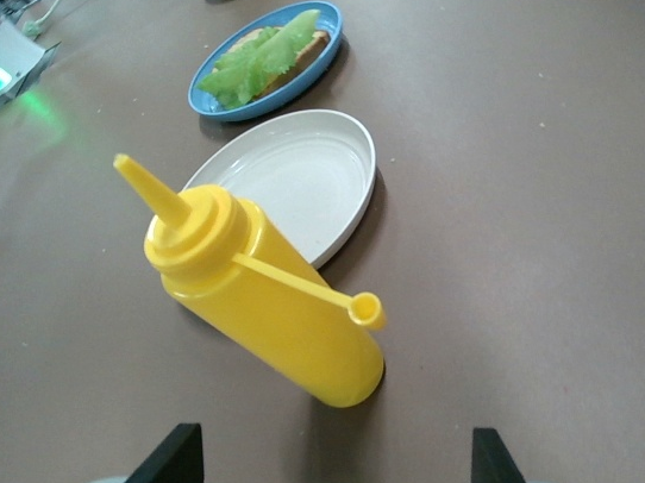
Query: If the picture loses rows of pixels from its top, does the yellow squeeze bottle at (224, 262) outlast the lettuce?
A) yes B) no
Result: A)
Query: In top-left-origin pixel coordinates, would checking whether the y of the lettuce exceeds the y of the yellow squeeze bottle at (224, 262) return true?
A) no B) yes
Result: A)
